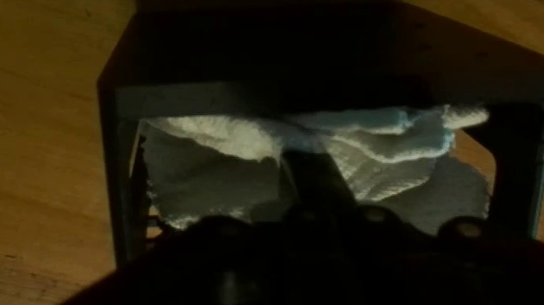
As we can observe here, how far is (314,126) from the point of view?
17.3cm

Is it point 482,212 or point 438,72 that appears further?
point 482,212

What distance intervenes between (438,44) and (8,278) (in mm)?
271

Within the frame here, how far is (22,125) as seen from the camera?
0.964 ft

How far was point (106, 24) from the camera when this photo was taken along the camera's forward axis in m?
0.28

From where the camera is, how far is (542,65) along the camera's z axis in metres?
0.17

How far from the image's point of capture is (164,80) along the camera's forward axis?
16.4 centimetres

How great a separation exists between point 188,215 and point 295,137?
0.178 ft

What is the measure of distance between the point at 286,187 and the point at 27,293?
24.5cm

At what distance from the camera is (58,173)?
30.7 cm

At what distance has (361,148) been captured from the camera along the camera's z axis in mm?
180

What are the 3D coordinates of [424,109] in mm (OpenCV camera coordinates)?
(45, -13, 177)

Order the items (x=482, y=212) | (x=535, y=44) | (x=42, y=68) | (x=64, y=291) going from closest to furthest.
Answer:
(x=482, y=212) → (x=42, y=68) → (x=535, y=44) → (x=64, y=291)

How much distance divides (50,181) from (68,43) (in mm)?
80

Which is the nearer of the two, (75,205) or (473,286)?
(473,286)

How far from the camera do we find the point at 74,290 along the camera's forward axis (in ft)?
1.11

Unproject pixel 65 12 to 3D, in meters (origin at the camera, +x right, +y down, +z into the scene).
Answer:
(-0.103, -0.071, 0.274)

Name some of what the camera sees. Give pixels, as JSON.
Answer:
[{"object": "cloth", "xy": [210, 176]}]
